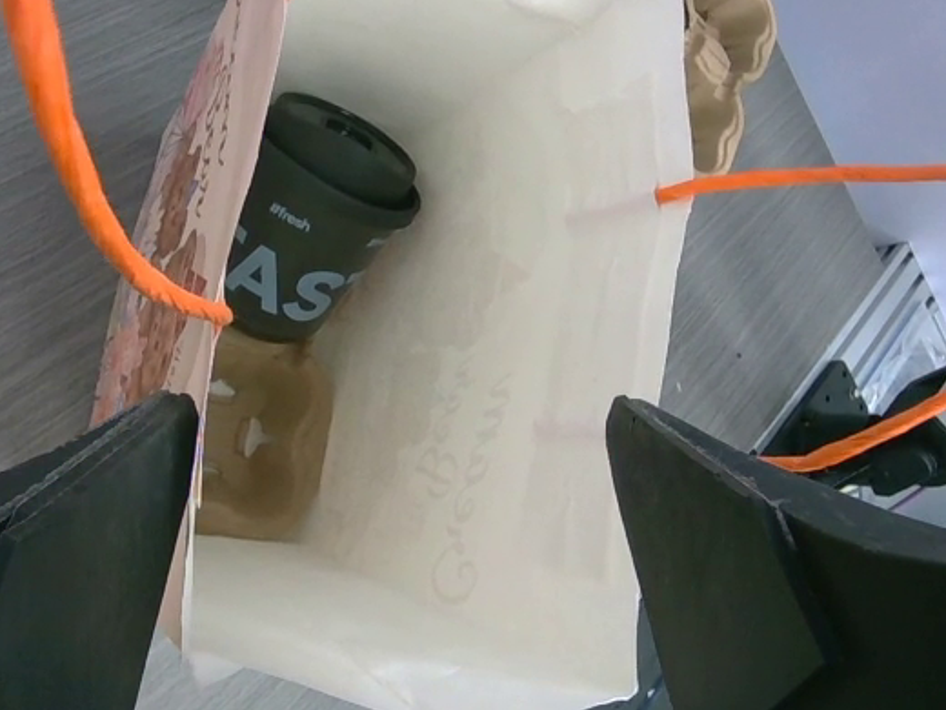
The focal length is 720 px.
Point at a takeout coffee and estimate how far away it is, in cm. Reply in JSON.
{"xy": [332, 190], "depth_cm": 29.2}
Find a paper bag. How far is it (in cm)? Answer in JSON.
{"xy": [453, 588], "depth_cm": 25.4}
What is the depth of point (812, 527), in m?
0.078
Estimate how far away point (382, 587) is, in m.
0.288
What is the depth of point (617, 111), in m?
0.232
